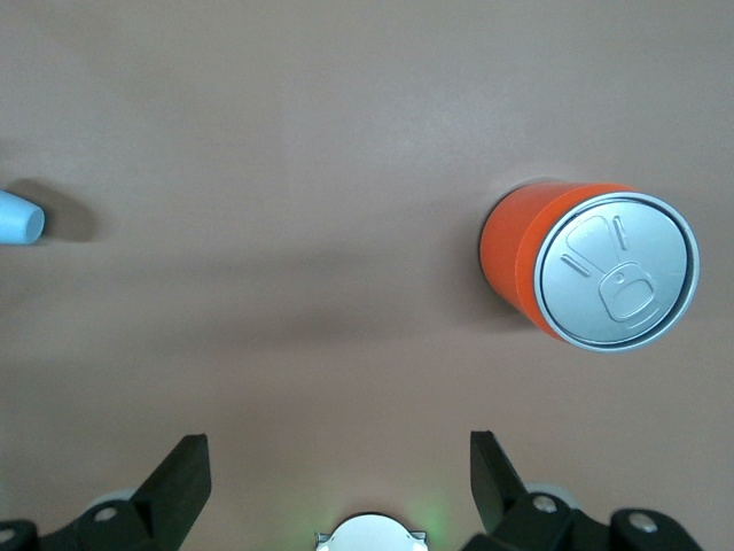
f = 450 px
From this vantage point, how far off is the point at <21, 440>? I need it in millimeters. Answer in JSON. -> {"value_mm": 719}
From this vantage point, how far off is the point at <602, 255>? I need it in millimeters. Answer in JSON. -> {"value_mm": 433}
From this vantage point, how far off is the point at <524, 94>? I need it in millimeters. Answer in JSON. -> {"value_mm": 594}
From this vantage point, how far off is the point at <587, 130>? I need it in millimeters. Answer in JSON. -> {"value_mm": 602}
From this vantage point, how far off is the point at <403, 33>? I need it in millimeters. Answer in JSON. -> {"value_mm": 581}
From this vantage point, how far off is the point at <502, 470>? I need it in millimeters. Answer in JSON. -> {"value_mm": 119}
